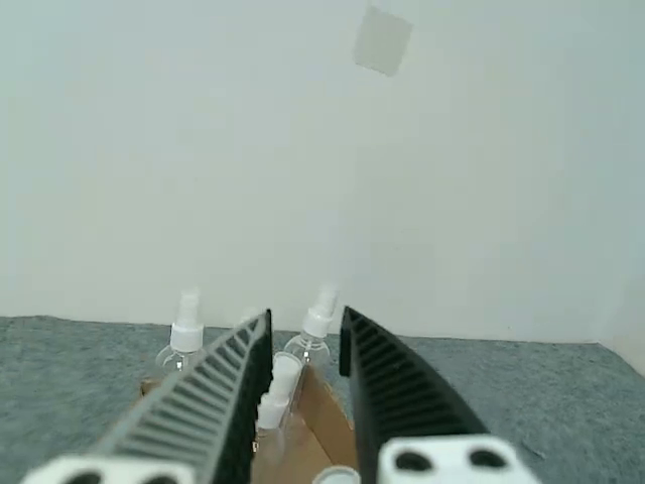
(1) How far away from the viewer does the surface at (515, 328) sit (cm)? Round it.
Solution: 69
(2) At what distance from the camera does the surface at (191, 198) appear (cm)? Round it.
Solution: 49
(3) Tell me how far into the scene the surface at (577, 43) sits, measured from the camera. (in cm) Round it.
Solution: 52
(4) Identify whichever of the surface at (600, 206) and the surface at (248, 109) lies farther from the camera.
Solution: surface at (600, 206)
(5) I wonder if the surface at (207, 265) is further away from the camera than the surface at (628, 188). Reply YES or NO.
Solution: NO
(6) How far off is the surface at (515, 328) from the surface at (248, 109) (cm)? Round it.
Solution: 51
